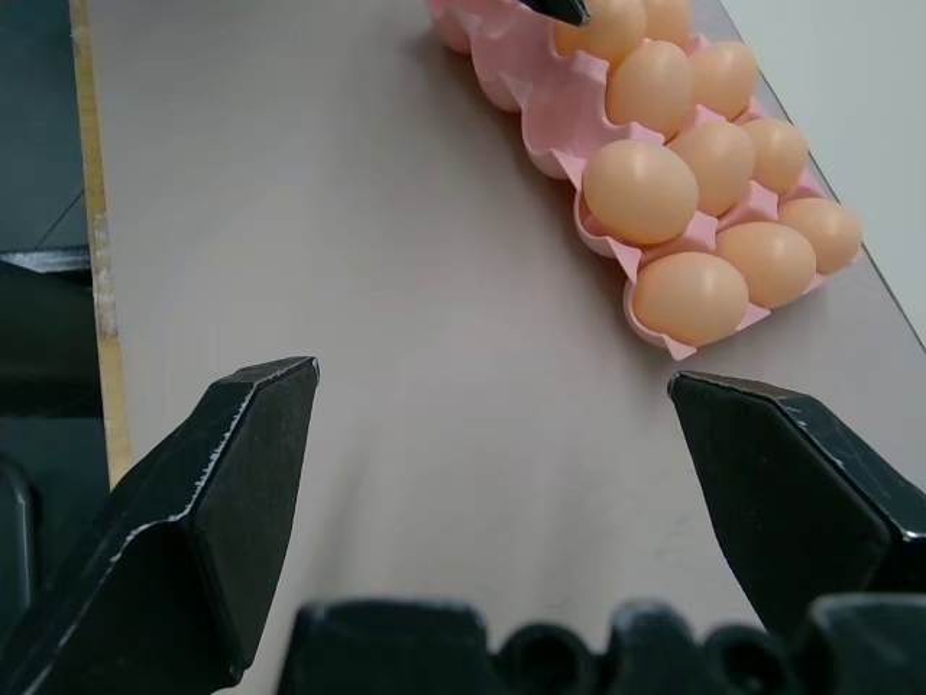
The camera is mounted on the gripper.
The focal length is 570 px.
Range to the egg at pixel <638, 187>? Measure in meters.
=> approx. 0.221 m
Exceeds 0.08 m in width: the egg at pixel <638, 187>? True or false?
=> false
